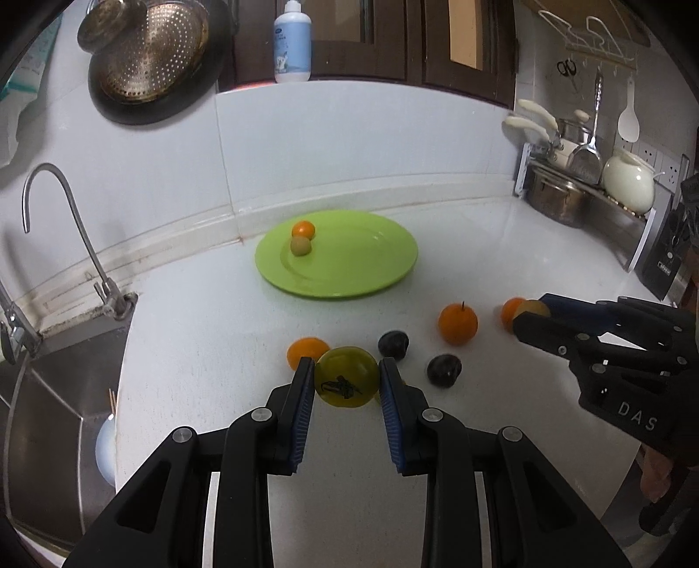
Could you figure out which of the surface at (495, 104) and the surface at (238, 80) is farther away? surface at (495, 104)
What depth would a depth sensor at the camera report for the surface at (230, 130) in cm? 31.6
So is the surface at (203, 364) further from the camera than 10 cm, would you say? yes
